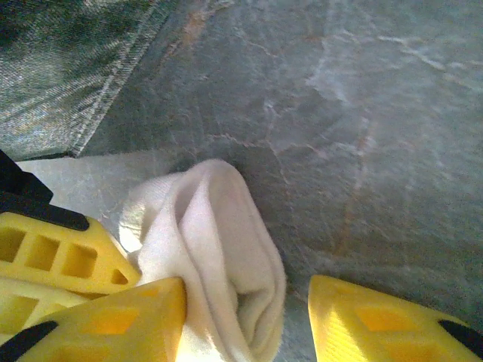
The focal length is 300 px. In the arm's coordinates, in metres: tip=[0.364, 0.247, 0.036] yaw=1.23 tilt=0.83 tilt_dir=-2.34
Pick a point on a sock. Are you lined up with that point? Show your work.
Sock: pixel (219, 241)
Spot straight below the gripper: (245, 289)
Gap right in the picture ≈ -0.005 m
Gap up in the picture ≈ 0.016 m
Picture right, in the arm's axes = (cos(yaw), sin(yaw)) = (cos(1.23), sin(1.23)) = (0.334, 0.942)
Picture up, in the arm's axes = (-sin(yaw), cos(yaw)) = (-0.942, 0.334)
Move = gap right × picture right + gap up × picture up = -0.005 × (0.334, 0.942) + 0.016 × (-0.942, 0.334) = (-0.017, 0.001) m
Target = tip + move = (0.364, 0.247) + (-0.017, 0.001) = (0.347, 0.248) m
Length of the move = √((-0.017)² + 0.001²) = 0.017 m
Lined up (within 0.02 m)? 0.017 < 0.02, so yes
